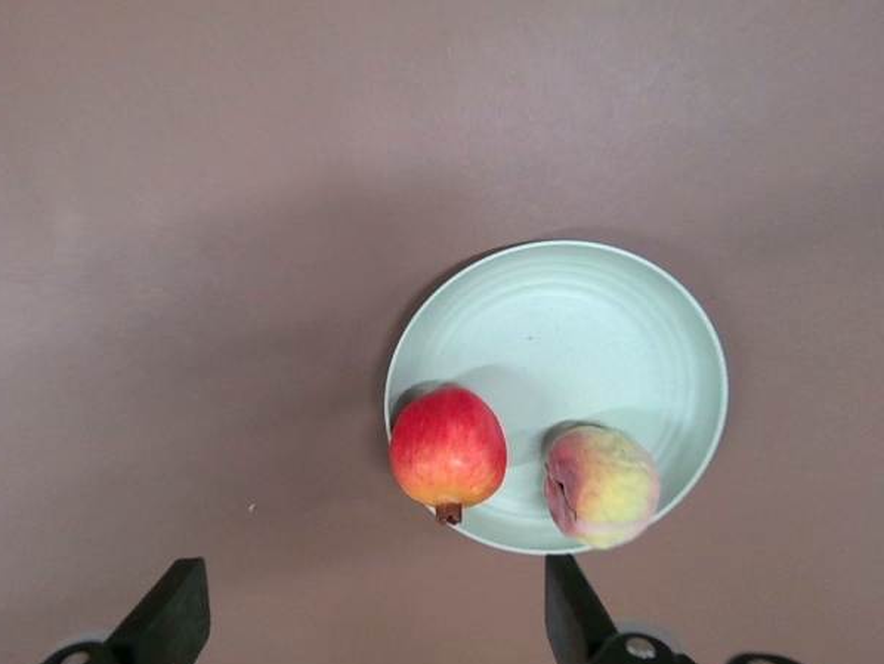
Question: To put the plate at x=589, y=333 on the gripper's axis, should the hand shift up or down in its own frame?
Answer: up

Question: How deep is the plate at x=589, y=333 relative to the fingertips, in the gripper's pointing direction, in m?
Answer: 0.226 m

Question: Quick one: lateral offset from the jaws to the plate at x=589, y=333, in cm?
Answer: right by 13.0 cm

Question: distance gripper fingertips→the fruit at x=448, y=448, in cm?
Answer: 18.8 cm

